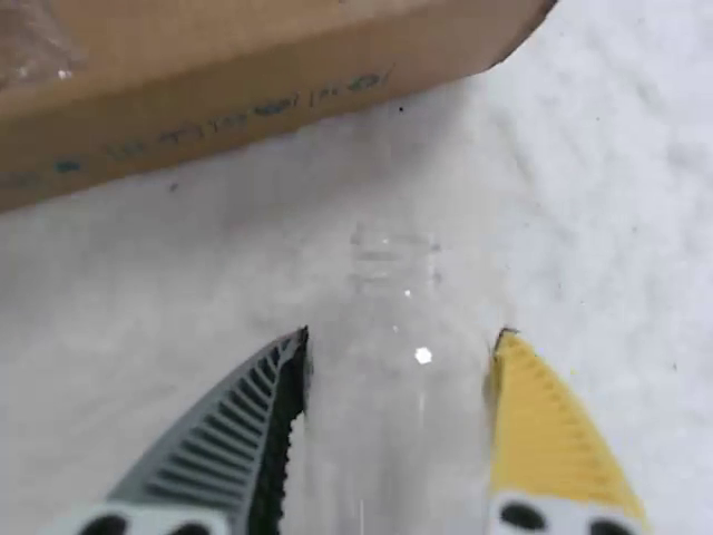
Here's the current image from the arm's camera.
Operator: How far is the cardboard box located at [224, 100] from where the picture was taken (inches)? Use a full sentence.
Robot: The estimated depth of the cardboard box located at [224, 100] from the camera is 4.2 inches.
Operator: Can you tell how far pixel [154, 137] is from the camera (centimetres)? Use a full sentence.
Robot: The range from the camera to pixel [154, 137] is 11.3 centimetres.
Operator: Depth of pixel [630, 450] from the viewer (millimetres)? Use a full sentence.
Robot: The camera is separated from pixel [630, 450] by 147 millimetres.
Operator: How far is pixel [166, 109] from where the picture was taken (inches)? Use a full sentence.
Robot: Pixel [166, 109] sits 4.0 inches from the camera.
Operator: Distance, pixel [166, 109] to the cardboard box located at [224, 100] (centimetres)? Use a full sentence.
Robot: Pixel [166, 109] and the cardboard box located at [224, 100] sit about 1.2 centimetres from each other.
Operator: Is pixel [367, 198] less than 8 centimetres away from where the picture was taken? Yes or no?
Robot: no
